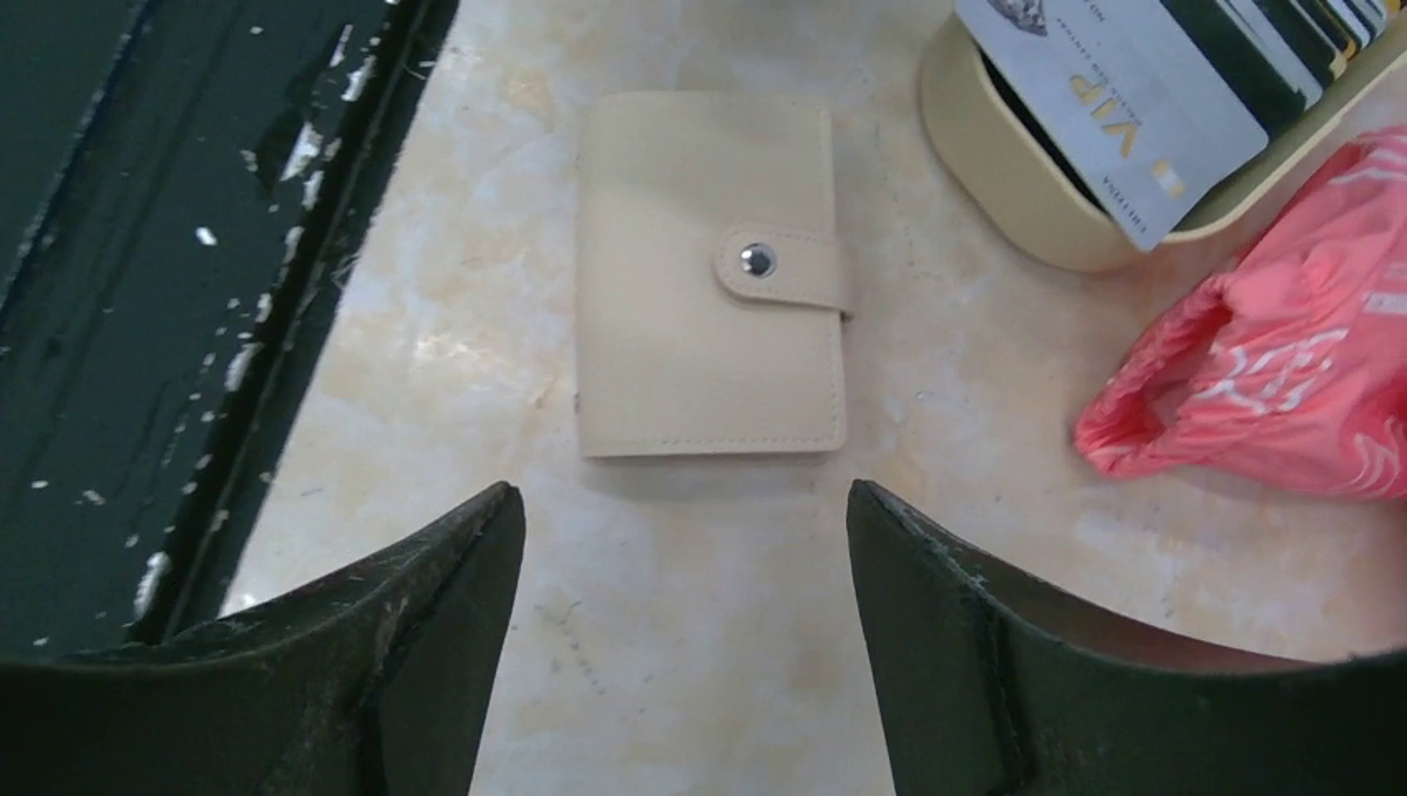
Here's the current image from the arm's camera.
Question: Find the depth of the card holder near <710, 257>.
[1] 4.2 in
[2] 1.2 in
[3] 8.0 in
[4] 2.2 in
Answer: [3]

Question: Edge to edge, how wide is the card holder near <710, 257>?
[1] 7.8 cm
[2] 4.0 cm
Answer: [1]

